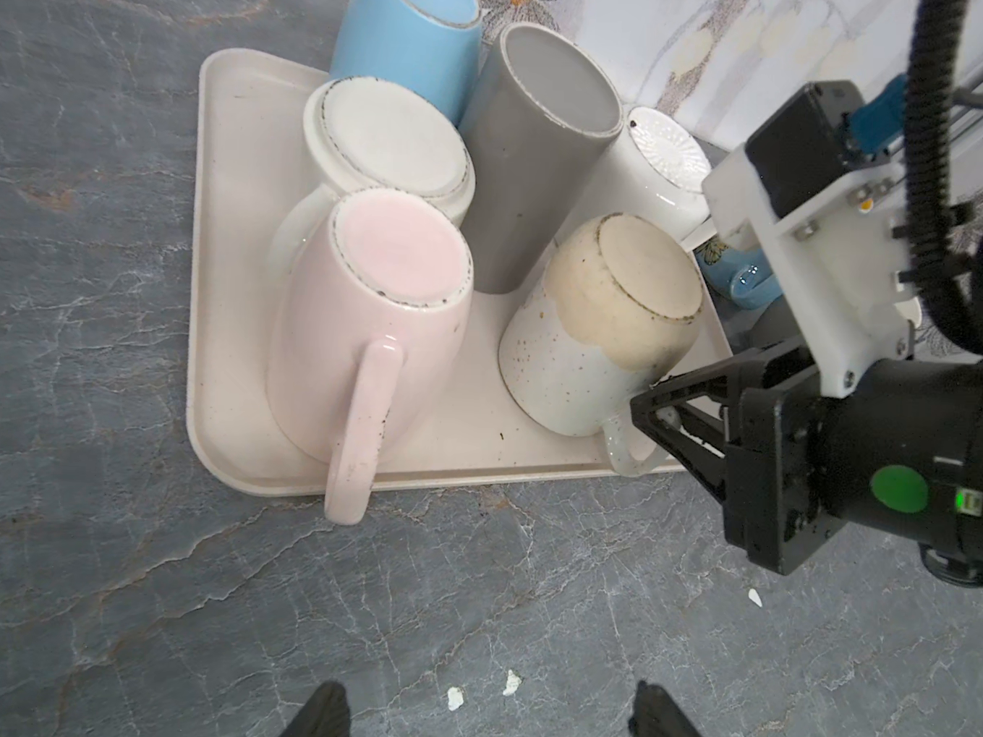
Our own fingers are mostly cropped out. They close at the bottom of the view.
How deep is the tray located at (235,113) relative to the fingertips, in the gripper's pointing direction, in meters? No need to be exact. 0.28 m
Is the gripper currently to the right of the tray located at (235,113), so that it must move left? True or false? True
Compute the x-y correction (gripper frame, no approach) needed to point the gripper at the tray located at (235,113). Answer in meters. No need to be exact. Left by 0.15 m / up by 0.12 m
